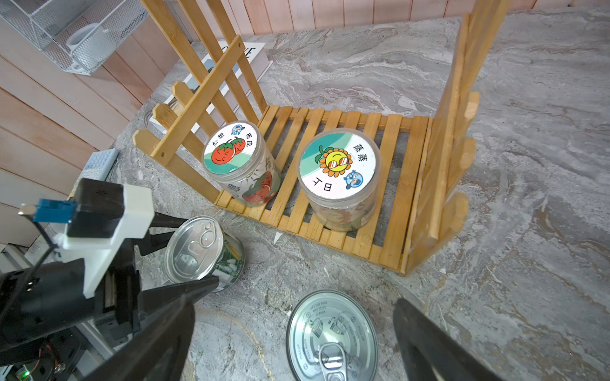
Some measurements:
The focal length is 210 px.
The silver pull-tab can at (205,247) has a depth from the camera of 25 cm.
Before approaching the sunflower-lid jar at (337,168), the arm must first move 4 cm right and 1 cm up.
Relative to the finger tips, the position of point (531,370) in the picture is lower.
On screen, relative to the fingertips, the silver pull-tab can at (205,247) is higher.
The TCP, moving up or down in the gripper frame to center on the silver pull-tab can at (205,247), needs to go 8 cm down.
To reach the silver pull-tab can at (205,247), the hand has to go left.
